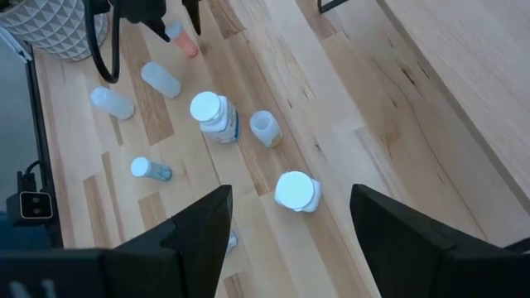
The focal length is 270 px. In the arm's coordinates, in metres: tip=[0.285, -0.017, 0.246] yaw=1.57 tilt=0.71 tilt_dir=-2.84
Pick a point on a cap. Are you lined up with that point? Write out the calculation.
Cap: pixel (295, 189)
Where the gripper would land if it went straight down: (326, 224)
Offset right in the image ≈ -0.026 m
Offset up in the image ≈ 0.031 m
Image right, in the arm's axes = (cos(yaw), sin(yaw)) = (cos(1.57), sin(1.57)) = (0.001, 1.000)
Image up, in the arm's axes = (-sin(yaw), cos(yaw)) = (-1.000, 0.001)
Move = offset right · image right + offset up · image up = -0.026 · (0.001, 1.000) + 0.031 · (-1.000, 0.001) = (-0.031, -0.026) m
New position = tip + move = (0.285, -0.017) + (-0.031, -0.026) = (0.254, -0.043) m
Distance to move = √((-0.031)² + (-0.026)²) = 0.040 m
Lined up (within 0.02 m)? 0.040 ≥ 0.02, so no
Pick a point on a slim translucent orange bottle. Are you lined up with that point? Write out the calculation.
Slim translucent orange bottle: pixel (179, 36)
Where the gripper would land if it went straight down: (326, 224)
Offset right in the image ≈ -0.200 m
Offset up in the image ≈ 0.271 m
Image right, in the arm's axes = (cos(yaw), sin(yaw)) = (cos(1.57), sin(1.57)) = (0.001, 1.000)
Image up, in the arm's axes = (-sin(yaw), cos(yaw)) = (-1.000, 0.001)
Move = offset right · image right + offset up · image up = -0.200 · (0.001, 1.000) + 0.271 · (-1.000, 0.001) = (-0.271, -0.200) m
New position = tip + move = (0.285, -0.017) + (-0.271, -0.200) = (0.014, -0.217) m
Distance to move = √((-0.271)² + (-0.200)²) = 0.337 m
Lined up (within 0.02 m)? 0.337 ≥ 0.02, so no
